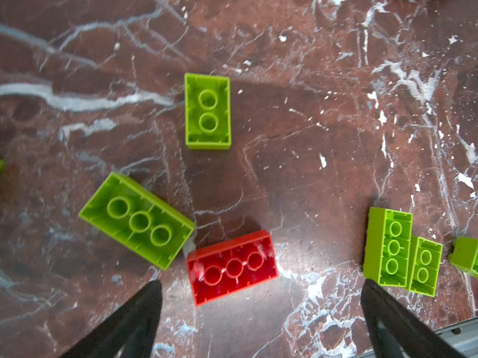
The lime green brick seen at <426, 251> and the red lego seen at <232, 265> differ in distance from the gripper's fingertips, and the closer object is the red lego.
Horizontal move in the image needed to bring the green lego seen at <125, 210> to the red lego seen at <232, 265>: right.
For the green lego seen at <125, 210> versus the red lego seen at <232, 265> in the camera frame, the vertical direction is up.
